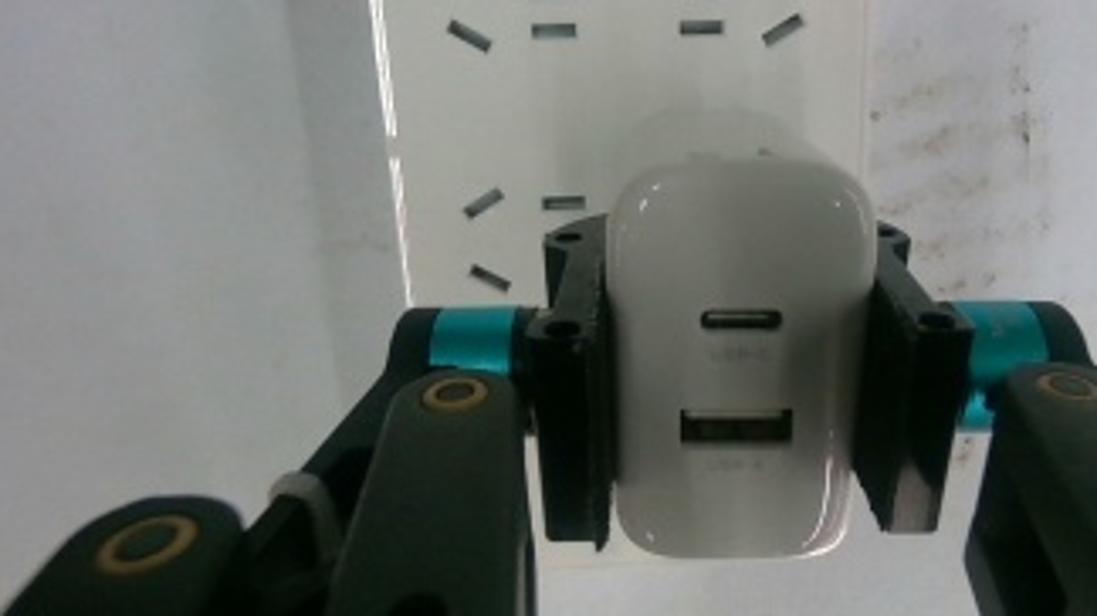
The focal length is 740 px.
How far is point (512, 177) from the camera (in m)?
0.13
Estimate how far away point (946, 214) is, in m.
0.17
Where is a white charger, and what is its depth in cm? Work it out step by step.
Location: (743, 228)
Edges: (617, 350), (861, 350)
Size in the image = 861 - 617 = 244 px
Real size: about 3.0 cm
Distance = focal length * real size / size in the image = 740 * 3.0 / 244 = 9.1 cm
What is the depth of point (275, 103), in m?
0.15
